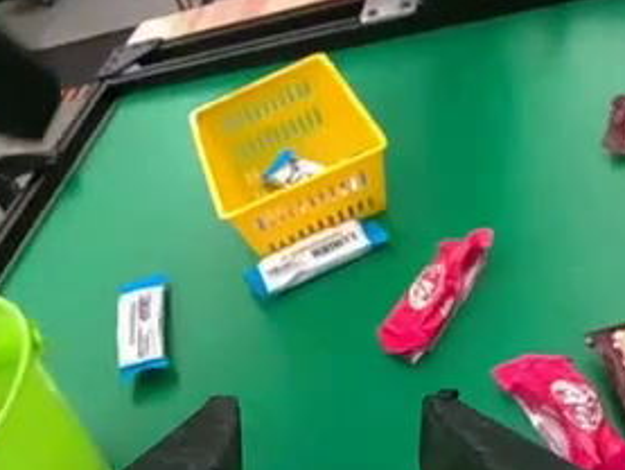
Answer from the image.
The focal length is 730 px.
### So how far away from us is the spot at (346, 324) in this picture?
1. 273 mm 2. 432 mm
2

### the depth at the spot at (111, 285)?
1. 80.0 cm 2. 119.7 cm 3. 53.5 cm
3

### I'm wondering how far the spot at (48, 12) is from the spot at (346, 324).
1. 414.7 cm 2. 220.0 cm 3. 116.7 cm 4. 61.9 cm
1

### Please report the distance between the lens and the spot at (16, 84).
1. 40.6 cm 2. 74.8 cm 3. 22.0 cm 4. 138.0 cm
3

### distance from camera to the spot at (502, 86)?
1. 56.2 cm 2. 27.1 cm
1

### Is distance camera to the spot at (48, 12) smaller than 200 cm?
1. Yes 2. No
2

